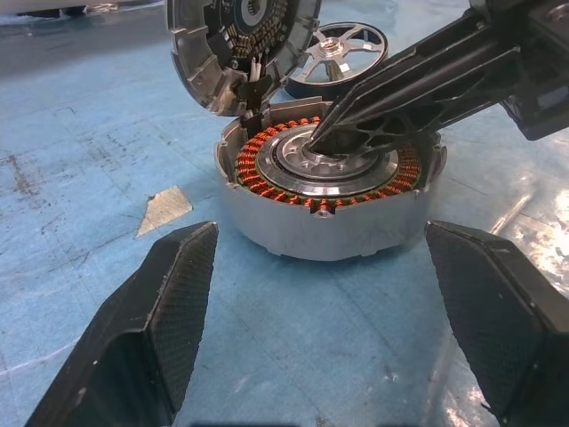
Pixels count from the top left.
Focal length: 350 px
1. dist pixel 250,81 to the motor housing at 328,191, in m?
0.067 m
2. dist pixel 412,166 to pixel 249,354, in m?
0.091 m
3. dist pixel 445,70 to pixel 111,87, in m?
0.274 m
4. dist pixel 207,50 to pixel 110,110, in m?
0.164 m
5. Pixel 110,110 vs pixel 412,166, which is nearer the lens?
Pixel 412,166
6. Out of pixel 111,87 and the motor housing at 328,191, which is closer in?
The motor housing at 328,191
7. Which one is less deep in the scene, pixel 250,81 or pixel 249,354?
Pixel 249,354
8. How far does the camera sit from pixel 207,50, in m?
0.129 m
